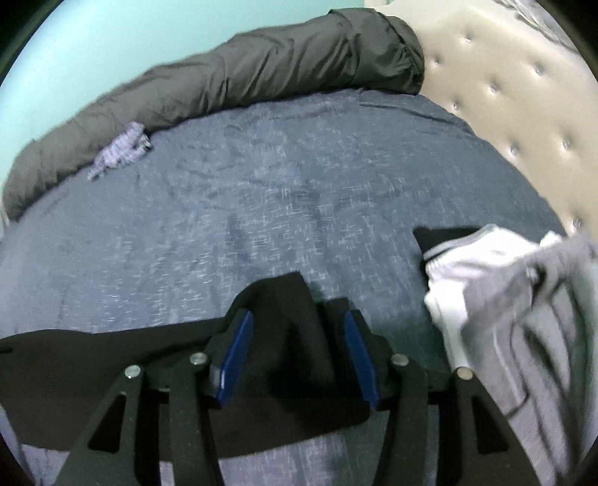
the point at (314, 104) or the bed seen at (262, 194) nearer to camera the bed seen at (262, 194)
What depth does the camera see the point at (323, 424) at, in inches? 5.6 inches
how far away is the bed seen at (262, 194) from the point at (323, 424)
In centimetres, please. 27.5 centimetres
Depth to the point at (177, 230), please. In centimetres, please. 27.9 centimetres
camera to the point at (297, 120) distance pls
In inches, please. 16.6 inches
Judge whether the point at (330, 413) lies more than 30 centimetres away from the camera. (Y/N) N
